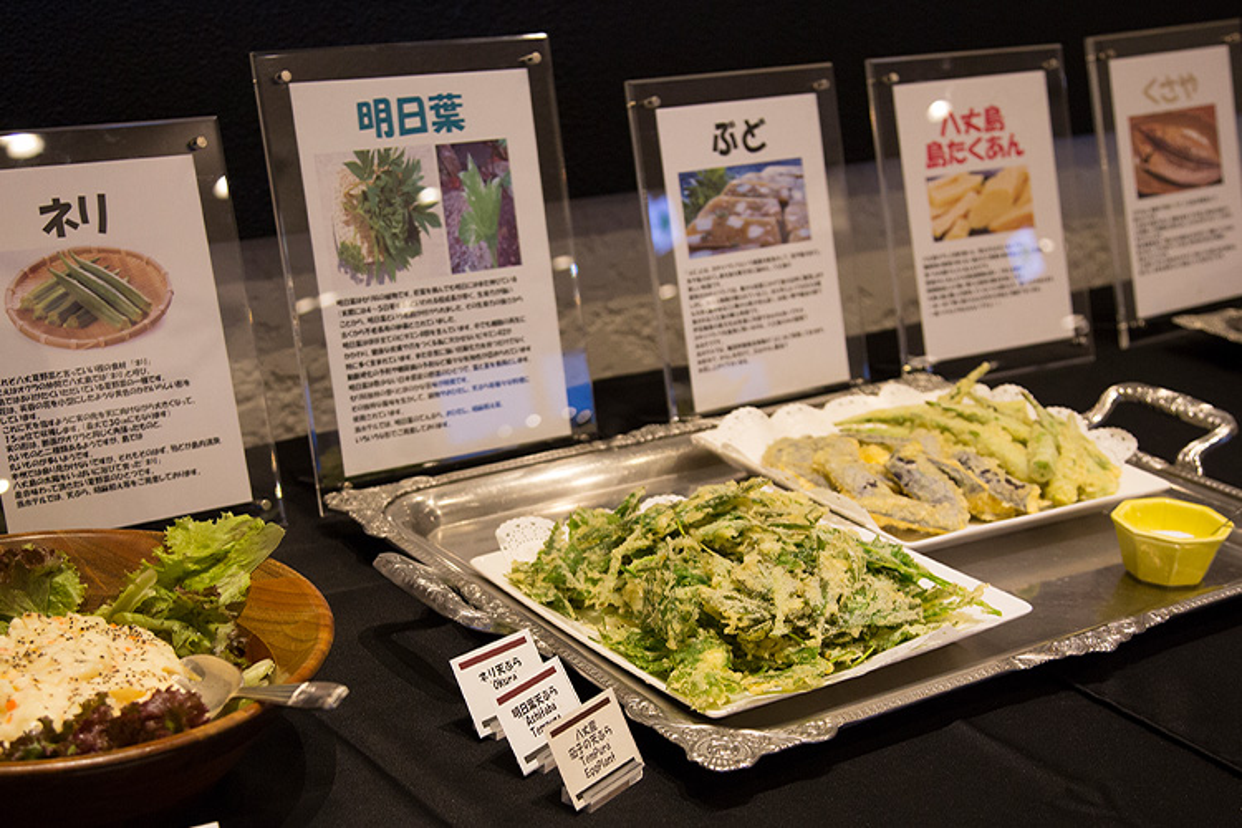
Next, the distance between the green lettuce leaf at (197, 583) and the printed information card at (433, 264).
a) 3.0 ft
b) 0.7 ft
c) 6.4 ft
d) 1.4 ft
d)
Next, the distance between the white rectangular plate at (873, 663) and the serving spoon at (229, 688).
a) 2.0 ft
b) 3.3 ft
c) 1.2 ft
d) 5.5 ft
c)
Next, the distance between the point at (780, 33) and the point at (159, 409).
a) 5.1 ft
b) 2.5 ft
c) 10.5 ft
b)
